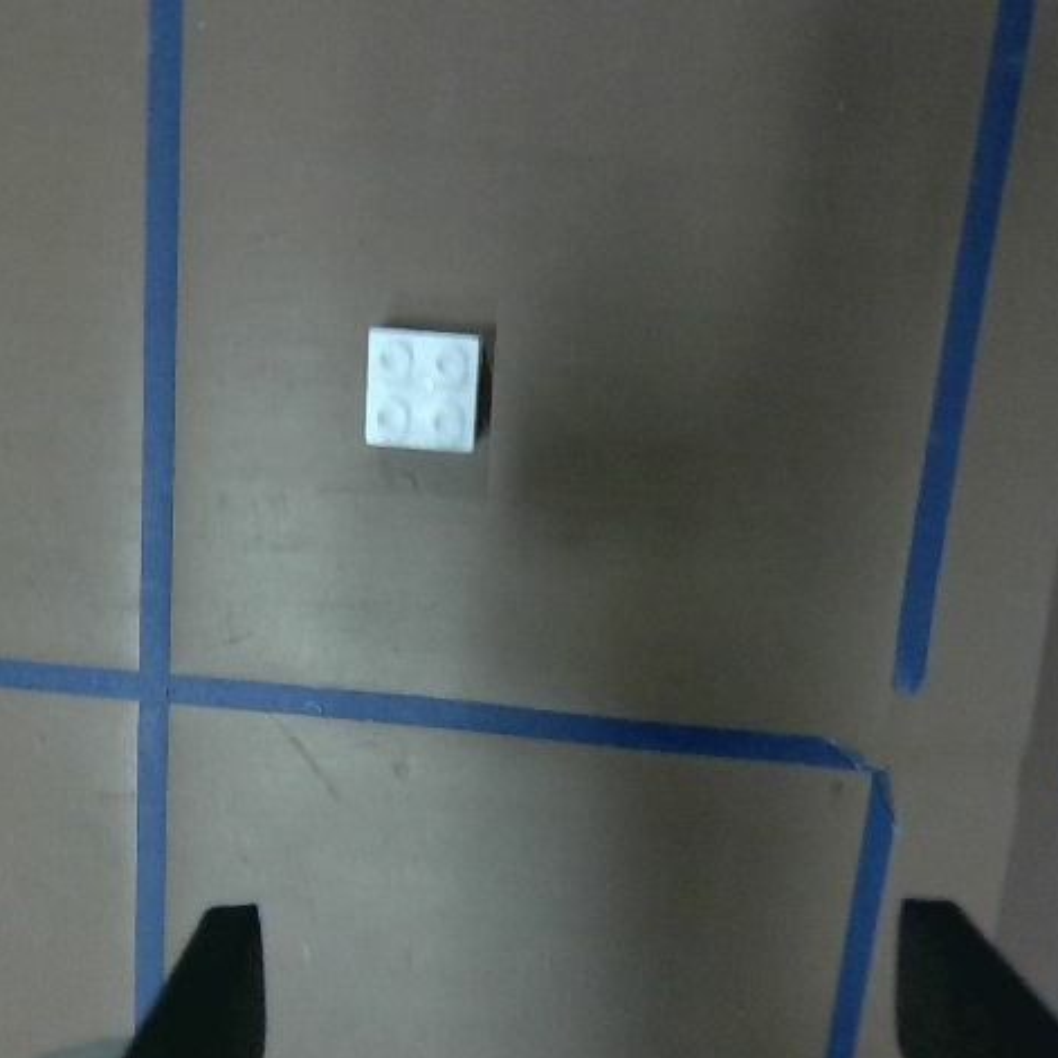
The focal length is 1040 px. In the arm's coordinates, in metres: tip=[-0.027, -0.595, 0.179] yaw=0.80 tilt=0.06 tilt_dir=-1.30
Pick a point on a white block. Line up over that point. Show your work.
White block: pixel (421, 405)
Spot straight below the gripper: (564, 629)
Gap right in the picture ≈ -0.041 m
Gap up in the picture ≈ 0.073 m
Picture right, in the arm's axes = (cos(yaw), sin(yaw)) = (cos(0.80), sin(0.80)) = (0.697, 0.717)
Picture up, in the arm's axes = (-sin(yaw), cos(yaw)) = (-0.717, 0.697)
Move = gap right · picture right + gap up · picture up = -0.041 · (0.697, 0.717) + 0.073 · (-0.717, 0.697) = (-0.081, 0.021) m
New position = tip + move = (-0.027, -0.595) + (-0.081, 0.021) = (-0.108, -0.574) m
Length of the move = √((-0.081)² + 0.021²) = 0.084 m
Lined up before the move (within 0.02 m)? 0.084 ≥ 0.02, so no
